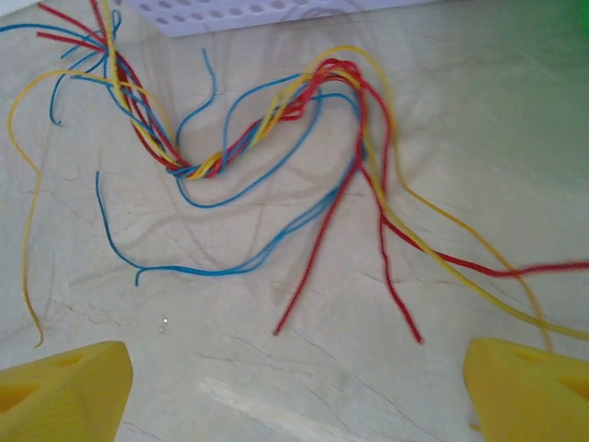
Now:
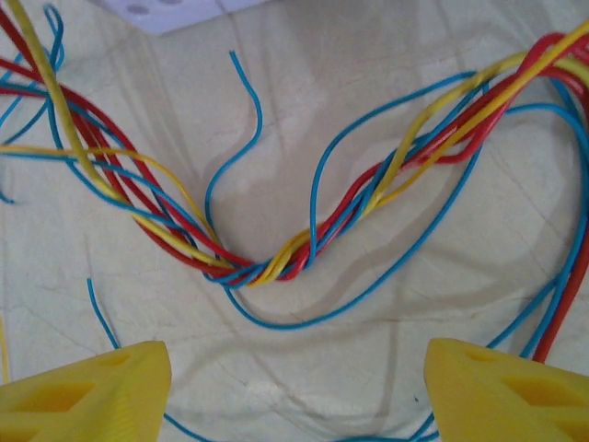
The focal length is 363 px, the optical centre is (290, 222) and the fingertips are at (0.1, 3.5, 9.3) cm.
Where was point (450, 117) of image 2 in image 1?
[295, 95]
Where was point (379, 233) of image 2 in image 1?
[264, 156]
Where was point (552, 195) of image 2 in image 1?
[346, 142]
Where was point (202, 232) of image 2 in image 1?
[169, 143]
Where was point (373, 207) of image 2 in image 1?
[257, 140]
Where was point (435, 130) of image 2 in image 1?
[289, 102]
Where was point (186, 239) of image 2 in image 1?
[159, 145]
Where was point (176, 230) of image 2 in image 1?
[155, 138]
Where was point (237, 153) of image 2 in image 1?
[200, 107]
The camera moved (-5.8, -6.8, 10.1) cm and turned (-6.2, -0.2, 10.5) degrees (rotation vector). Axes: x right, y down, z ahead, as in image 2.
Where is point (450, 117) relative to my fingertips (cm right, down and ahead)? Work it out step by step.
Match in image 1: (295, 95)
Lens distortion: small
Without the rotation = (295, 95) rotated by (6.2, 0.2, -10.5) degrees = (269, 50)
Parallax in x = 269 - 450 = -181 px
Pixels from centre = 269 - 290 = -21 px
Depth = (focal length · move right - pixels from centre · move ahead) / parallax = (363 · (-5.8) - (-21) · 10.1) / (-181) = (-2105.4 - (-212.1)) / (-181) = -1893.3 / (-181) = 10.5 cm
Right of the camera = (x - centre x) · depth / focal length = (450 - 290) · 10.5 / 363 = 4.6 cm
Down from the camera = (y - centre y) · depth / focal length = (117 - 222) · 10.5 / 363 = -3.0 cm
From the fingertips = (right, down, depth) - fingertips = (4.6, -3.0, 10.5) - (0.1, 3.5, 9.3) = (4.5, -6.5, 1.2) cm
Would closing now pinch that exact spot? no
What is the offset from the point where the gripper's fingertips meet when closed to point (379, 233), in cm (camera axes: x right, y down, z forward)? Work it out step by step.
Match in image 1: (264, 156)
Lens distortion: small
Without the rotation = (264, 156) rotated by (6.2, 0.2, -10.5) degrees = (249, 121)
Parallax in x = 249 - 379 = -130 px
Pixels from centre = 249 - 290 = -41 px
Depth = (focal length · move right - pixels from centre · move ahead) / parallax = (363 · (-5.8) - (-41) · 10.1) / (-130) = (-2105.4 - (-414.1)) / (-130) = -1691.3 / (-130) = 13.0 cm
Right of the camera = (x - centre x) · depth / focal length = (379 - 290) · 13.0 / 363 = 3.2 cm
Down from the camera = (y - centre y) · depth / focal length = (233 - 222) · 13.0 / 363 = 0.4 cm
From the fingertips = (right, down, depth) - fingertips = (3.2, 0.4, 13.0) - (0.1, 3.5, 9.3) = (3.1, -3.1, 3.7) cm
Would closing now pinch that exact spot? no
